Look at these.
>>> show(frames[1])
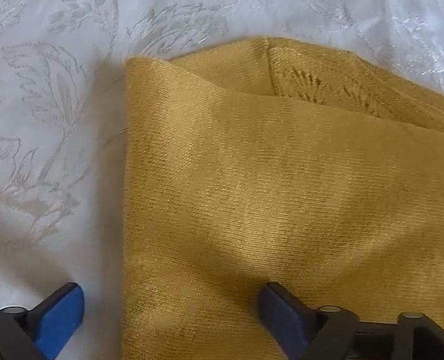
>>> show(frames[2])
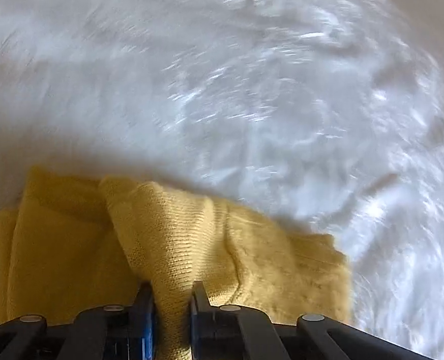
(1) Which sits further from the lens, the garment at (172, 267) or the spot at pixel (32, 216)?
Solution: the spot at pixel (32, 216)
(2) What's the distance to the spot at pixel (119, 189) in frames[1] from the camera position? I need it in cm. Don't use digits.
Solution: fifteen centimetres
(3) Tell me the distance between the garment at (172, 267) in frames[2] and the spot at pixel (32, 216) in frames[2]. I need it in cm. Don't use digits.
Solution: eight centimetres
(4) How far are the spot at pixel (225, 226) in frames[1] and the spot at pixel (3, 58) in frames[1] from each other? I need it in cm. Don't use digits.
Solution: fifteen centimetres
